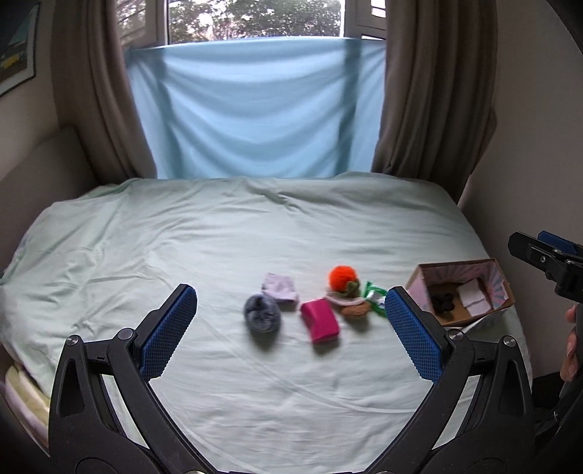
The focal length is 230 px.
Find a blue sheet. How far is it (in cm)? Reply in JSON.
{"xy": [255, 109], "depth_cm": 94.0}
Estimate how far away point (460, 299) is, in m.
0.491
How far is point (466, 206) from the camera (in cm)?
89.8
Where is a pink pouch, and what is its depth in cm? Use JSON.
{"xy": [321, 325], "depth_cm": 45.0}
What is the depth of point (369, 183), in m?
0.832
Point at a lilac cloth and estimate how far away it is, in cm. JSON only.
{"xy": [280, 287], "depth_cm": 55.4}
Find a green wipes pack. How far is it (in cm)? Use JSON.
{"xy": [375, 297], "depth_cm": 51.0}
